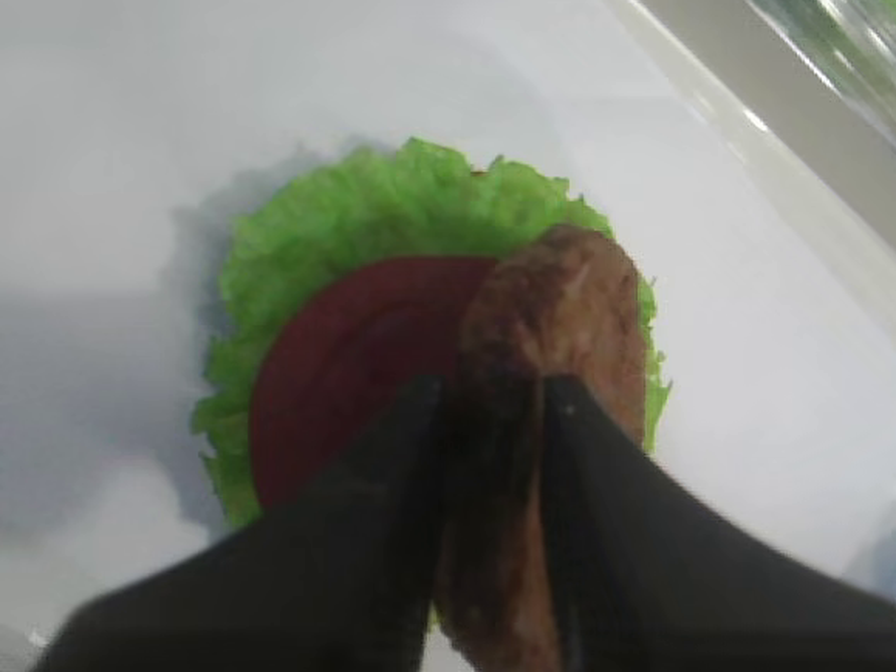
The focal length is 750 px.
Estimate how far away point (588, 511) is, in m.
0.078
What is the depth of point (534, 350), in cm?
12.0
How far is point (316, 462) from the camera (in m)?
0.167
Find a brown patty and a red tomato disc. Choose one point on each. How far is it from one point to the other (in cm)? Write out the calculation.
Brown patty: pixel (551, 312), depth ~ 12.7 cm
Red tomato disc: pixel (379, 330), depth ~ 17.1 cm
Gap across the image ~ 3.6 cm
Depth gap = 17.1 - 12.7 = 4.4 cm
Distance = sqrt(gap across the image**2 + depth gap**2) = sqrt(3.6**2 + 4.4**2) = 5.7 cm
